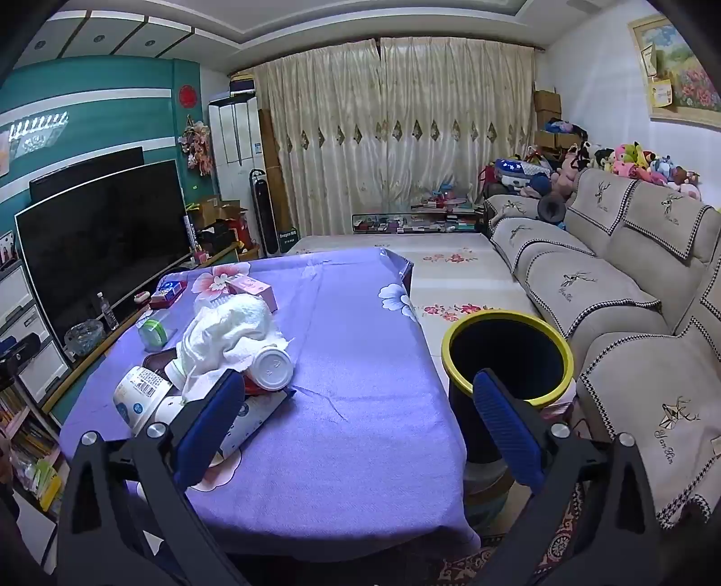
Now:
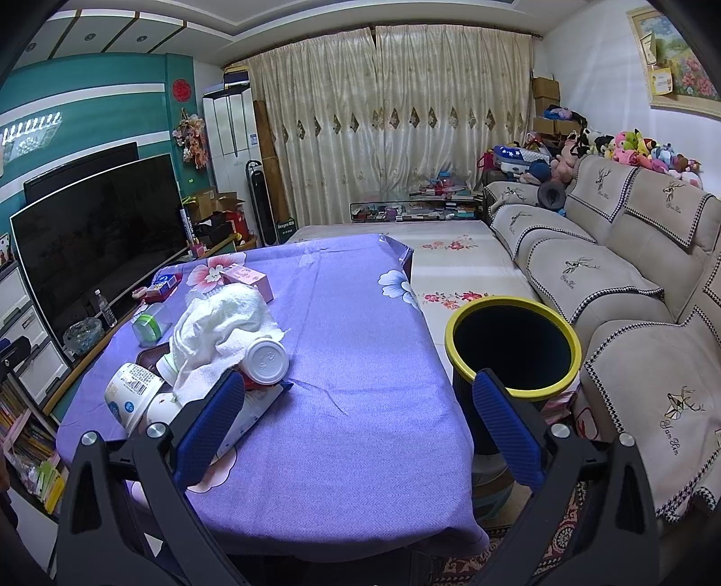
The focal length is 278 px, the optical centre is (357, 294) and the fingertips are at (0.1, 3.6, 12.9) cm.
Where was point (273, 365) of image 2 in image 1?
[278, 372]
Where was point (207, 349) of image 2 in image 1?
[215, 355]
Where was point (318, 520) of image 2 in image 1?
[318, 517]
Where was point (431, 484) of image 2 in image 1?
[425, 486]
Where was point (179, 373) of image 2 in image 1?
[187, 377]
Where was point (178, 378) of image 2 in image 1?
[186, 382]
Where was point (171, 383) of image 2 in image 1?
[180, 387]
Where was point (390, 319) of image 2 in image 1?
[388, 331]
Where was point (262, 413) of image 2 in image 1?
[266, 417]
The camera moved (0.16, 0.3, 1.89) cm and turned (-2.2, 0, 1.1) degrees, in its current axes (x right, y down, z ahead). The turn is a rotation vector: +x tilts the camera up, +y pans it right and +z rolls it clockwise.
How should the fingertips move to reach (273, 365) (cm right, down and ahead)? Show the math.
Match in image 1: (278, 372)
Lens distortion: small
With the camera's turn undone = (278, 372) rotated by (2.2, 0, -1.1) degrees = (280, 362)
Parallax in x = 280 - 273 = 7 px, too small to triangulate
Depth ≈ 25.5 cm
Right of the camera ≈ -8.2 cm
Down from the camera ≈ 6.8 cm
Offset = (right, down, depth) - fingertips = (-8.2, 6.8, 25.5) - (0.1, 3.6, 12.9) = (-8.3, 3.2, 12.6) cm
Would closing now pinch that exact spot? no
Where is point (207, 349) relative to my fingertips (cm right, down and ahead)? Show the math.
Match in image 1: (215, 355)
Lens distortion: too large to triangulate
Depth ≈ 25.9 cm
Right of the camera ≈ -15.9 cm
Down from the camera ≈ 5.8 cm
Offset = (right, down, depth) - fingertips = (-15.9, 5.8, 25.9) - (0.1, 3.6, 12.9) = (-16.0, 2.2, 13.0) cm
Would closing now pinch that exact spot? no
